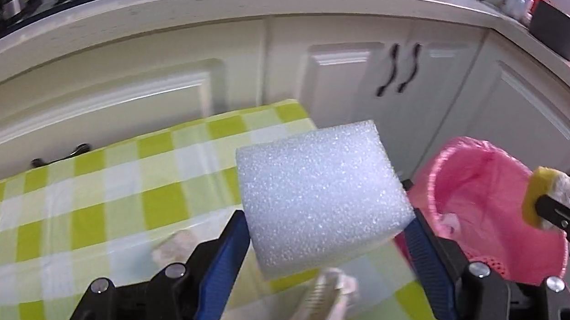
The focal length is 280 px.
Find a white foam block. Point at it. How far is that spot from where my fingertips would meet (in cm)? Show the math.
Where the fingertips would meet: at (327, 218), depth ≈ 13.1 cm
White foam block: at (325, 197), depth ≈ 10.3 cm
Forward = object depth − fingertip depth = 10.3 − 13.1 = -2.8 cm
Right of the fingertips ≈ -0.1 cm
Down from the fingertips ≈ -1.5 cm
Total distance = √(forward² + right² + down²) = √((-2.8)² + (-0.1)² + (-1.5)²) = 3.2 cm
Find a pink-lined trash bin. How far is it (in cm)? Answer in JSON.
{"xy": [470, 191], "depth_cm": 41.5}
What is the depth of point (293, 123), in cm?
43.0
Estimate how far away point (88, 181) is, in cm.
27.7
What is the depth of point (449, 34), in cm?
56.9
